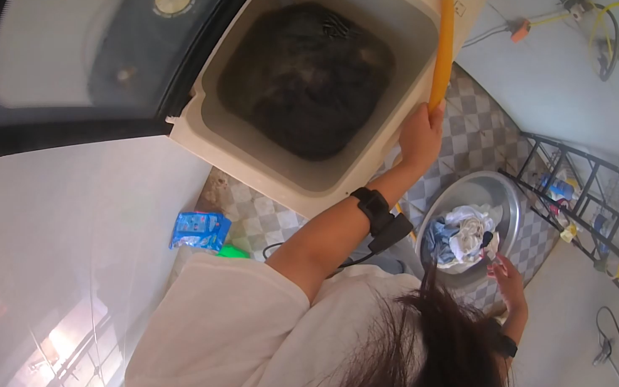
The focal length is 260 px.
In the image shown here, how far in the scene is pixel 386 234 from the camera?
0.357 meters

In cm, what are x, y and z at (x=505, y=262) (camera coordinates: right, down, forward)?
(44.4, 15.0, 44.2)

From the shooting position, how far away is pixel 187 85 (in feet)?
1.254

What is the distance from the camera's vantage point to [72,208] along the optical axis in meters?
0.397

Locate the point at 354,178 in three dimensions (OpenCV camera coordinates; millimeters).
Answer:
(77, -27, 442)

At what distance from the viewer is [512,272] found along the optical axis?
0.399 metres

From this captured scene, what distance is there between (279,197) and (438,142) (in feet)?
0.925

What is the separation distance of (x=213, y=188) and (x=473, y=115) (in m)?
1.518

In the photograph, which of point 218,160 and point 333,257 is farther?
point 218,160

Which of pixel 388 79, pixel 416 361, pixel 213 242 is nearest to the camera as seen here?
pixel 416 361

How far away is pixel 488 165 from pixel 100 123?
67.40 inches

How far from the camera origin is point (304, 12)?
25.96 inches

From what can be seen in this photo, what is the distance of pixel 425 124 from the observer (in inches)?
14.57

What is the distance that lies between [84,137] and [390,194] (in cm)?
52.0

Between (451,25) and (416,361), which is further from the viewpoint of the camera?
(451,25)

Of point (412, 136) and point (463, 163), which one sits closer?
point (412, 136)

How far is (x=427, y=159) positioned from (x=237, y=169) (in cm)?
30.7

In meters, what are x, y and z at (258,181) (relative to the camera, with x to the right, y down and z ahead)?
(-0.086, -0.020, 0.434)

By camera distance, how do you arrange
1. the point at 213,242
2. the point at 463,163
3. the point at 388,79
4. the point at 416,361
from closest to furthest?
the point at 416,361, the point at 388,79, the point at 463,163, the point at 213,242

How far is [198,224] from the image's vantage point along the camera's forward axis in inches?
50.31

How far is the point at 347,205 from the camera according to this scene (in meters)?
0.355

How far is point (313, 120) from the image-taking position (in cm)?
72.8

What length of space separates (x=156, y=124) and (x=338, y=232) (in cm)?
35.1
